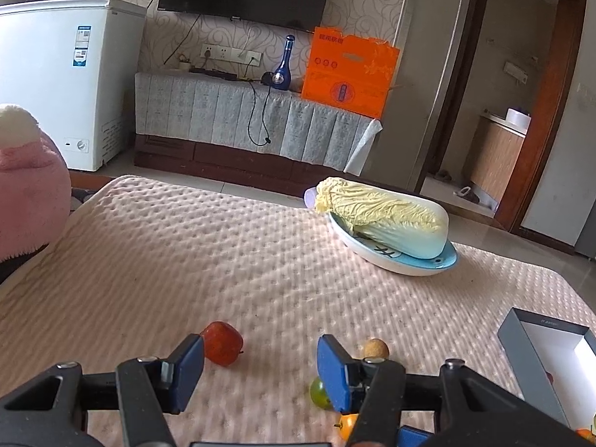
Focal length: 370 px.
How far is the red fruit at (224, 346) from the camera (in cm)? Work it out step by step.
True size ≈ 3.3 cm
Edges: (203, 329), (238, 357)
Size in the image = √((238 - 203)² + (357 - 329)²) = 45 px
Depth = focal length × true size / size in the image = 370 × 3.3 / 45 = 27.1 cm
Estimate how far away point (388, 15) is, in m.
1.668
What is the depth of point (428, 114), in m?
1.924
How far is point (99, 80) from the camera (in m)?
1.367
